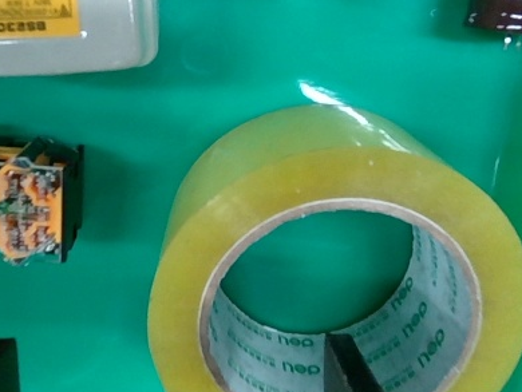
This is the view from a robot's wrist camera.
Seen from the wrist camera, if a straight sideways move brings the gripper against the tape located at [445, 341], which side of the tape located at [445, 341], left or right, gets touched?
Left.

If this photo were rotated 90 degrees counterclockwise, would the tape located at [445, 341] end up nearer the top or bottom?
Top.

